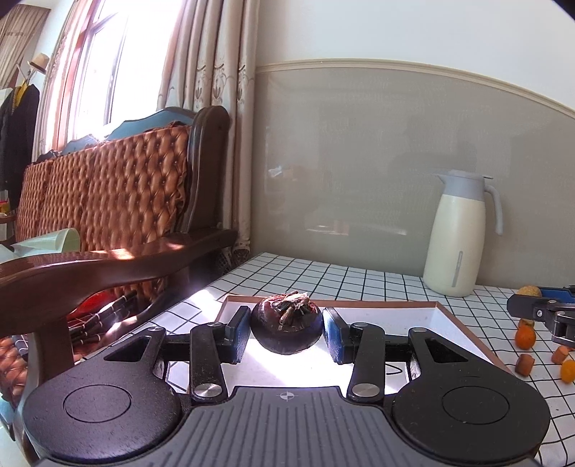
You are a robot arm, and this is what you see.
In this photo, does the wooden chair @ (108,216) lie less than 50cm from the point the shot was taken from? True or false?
false
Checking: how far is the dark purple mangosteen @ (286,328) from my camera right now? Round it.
13cm
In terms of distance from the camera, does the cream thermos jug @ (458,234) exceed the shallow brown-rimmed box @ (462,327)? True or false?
true
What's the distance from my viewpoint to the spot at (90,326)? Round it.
44cm
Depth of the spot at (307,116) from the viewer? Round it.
66cm
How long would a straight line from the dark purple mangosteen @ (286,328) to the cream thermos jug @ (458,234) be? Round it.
50cm
